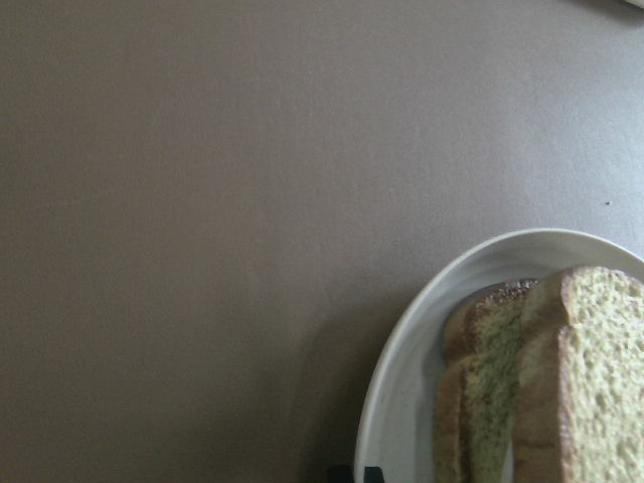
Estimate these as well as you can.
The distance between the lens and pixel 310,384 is 0.166 m.
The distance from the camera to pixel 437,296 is 0.185 m.
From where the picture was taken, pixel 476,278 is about 0.195 m away.
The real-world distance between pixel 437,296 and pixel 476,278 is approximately 0.022 m.
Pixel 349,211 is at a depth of 0.189 m.
